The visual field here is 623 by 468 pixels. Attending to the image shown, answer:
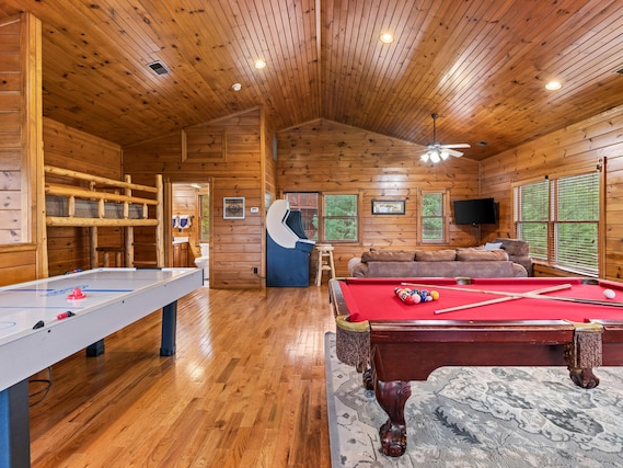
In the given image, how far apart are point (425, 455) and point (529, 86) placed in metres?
4.23

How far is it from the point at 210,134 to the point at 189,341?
404 cm

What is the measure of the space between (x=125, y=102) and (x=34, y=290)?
351cm

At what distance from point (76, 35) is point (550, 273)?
672 centimetres

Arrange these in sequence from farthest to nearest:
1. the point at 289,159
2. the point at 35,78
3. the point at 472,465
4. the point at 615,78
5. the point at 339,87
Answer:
the point at 289,159
the point at 339,87
the point at 615,78
the point at 35,78
the point at 472,465

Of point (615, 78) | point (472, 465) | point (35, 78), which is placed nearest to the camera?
point (472, 465)

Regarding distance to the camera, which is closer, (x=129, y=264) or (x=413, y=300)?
(x=413, y=300)

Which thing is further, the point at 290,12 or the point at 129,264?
the point at 129,264

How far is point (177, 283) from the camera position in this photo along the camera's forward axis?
2744 millimetres

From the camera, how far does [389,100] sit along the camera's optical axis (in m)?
5.54

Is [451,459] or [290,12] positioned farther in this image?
[290,12]

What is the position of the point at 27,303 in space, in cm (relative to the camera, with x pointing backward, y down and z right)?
(-186, 37, -152)

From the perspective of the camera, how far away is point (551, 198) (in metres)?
5.26

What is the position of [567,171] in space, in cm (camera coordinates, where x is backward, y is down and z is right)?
(-485, -91, 372)

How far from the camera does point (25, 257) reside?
280 cm

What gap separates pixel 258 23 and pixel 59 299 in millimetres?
3340

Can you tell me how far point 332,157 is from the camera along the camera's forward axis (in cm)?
751

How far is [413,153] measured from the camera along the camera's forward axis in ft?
24.5

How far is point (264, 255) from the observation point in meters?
6.25

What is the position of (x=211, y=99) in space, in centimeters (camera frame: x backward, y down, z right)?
(-538, -211, -156)

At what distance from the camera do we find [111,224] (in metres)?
3.80

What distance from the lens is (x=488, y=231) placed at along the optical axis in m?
7.06

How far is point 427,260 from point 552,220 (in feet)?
8.81
